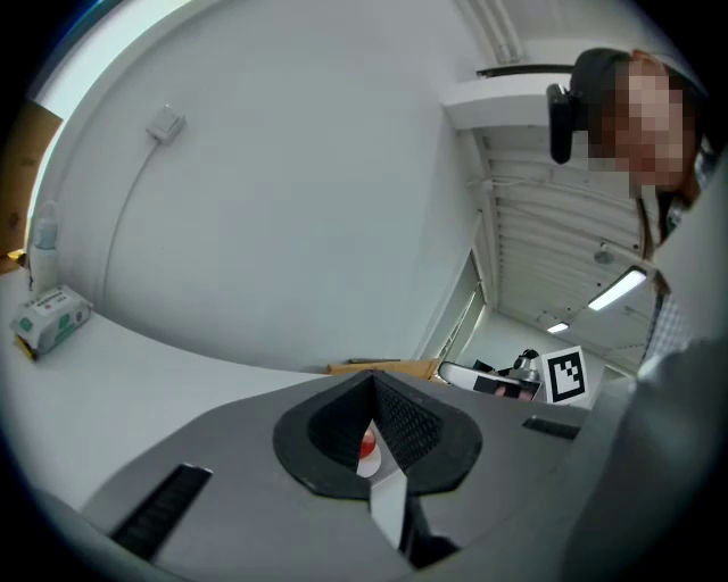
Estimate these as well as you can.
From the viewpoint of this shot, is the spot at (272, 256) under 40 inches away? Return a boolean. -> True
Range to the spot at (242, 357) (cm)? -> Somewhere near 53.4 centimeters.
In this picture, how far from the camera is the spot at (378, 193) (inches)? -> Somewhere near 27.3 inches.
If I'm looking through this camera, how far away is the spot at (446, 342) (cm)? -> Depth: 301.5 centimeters.
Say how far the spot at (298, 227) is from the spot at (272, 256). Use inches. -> 5.1 inches or so.
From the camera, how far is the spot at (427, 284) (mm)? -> It's 1283 millimeters away.
